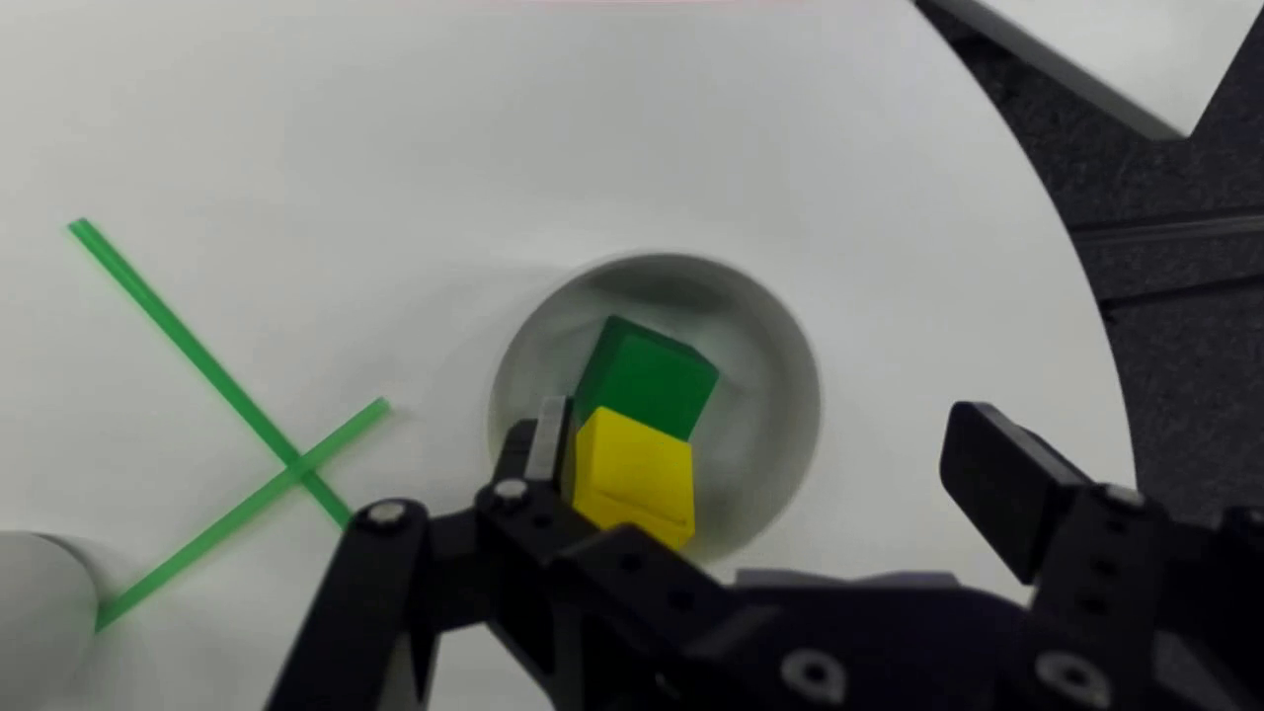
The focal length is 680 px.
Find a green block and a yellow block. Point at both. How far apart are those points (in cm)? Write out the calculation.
Green block: pixel (647, 378), depth ≈ 31.0 cm
Yellow block: pixel (634, 462), depth ≈ 28.6 cm
Gap across the image ≈ 3.5 cm
Depth gap = 31.0 - 28.6 = 2.4 cm
Distance = √(gap across the image² + depth gap²) = √(3.5² + 2.4²) = 4.2 cm
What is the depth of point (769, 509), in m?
0.326
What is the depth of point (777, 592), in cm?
9.0
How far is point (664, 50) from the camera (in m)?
0.337
